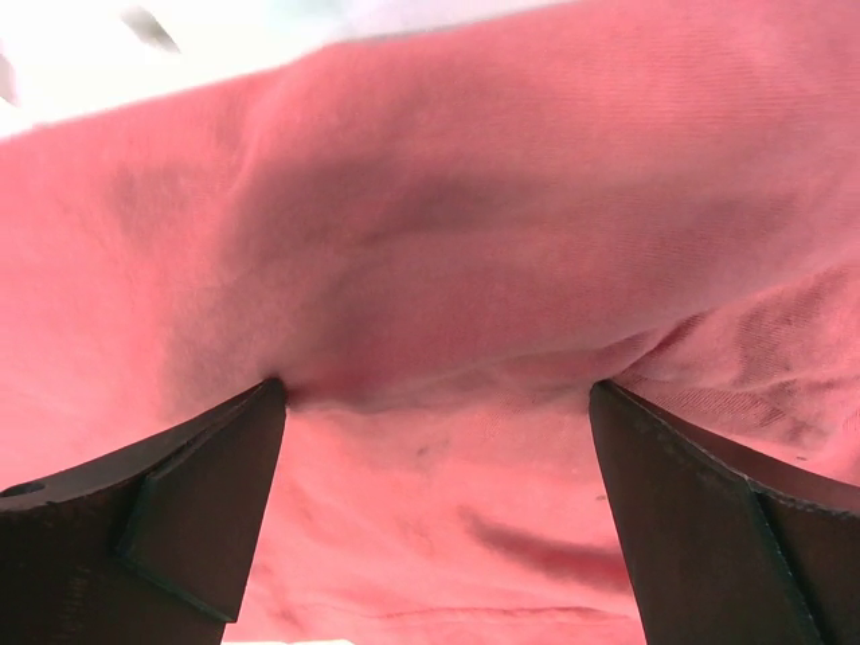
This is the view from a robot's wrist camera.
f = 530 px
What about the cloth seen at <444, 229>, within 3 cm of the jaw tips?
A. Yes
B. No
B
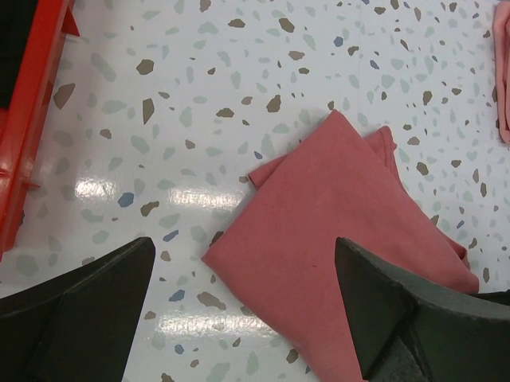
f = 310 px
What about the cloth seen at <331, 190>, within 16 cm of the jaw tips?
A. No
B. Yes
A
